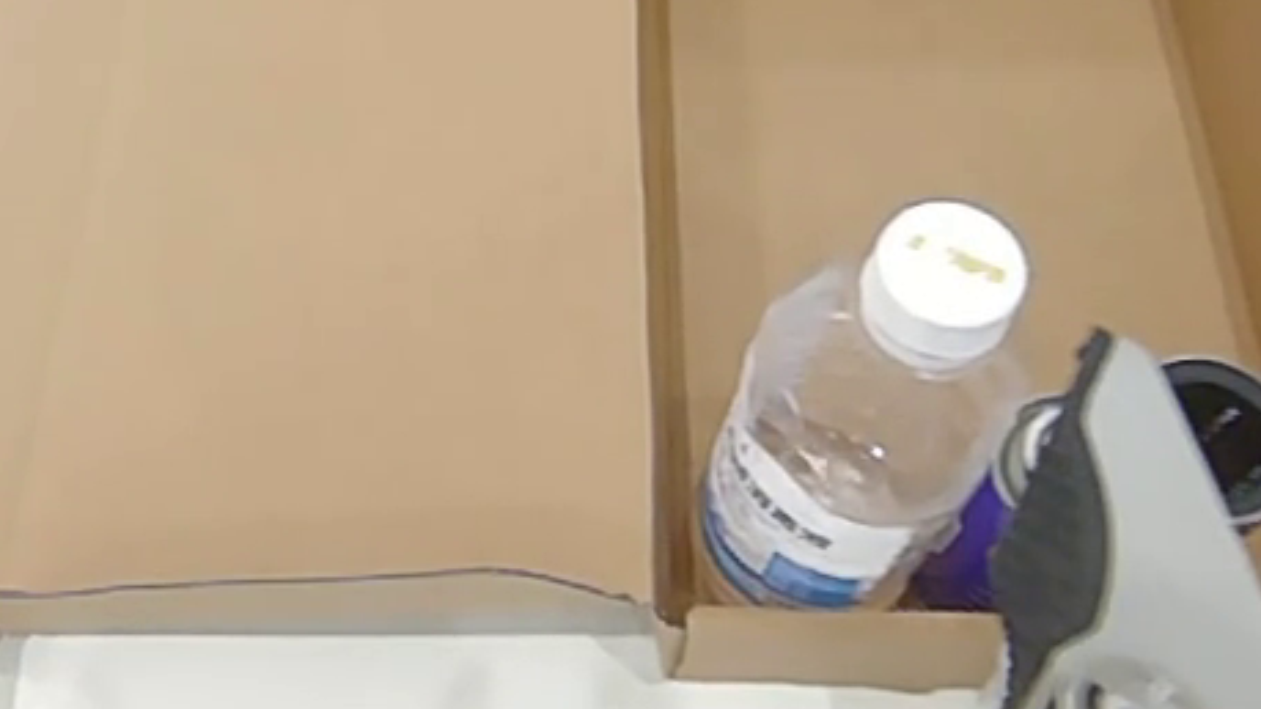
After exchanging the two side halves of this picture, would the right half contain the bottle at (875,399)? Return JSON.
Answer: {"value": "no"}
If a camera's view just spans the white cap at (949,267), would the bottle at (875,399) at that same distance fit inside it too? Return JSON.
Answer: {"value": "no"}
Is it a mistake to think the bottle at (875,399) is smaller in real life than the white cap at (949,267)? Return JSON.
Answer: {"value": "yes"}
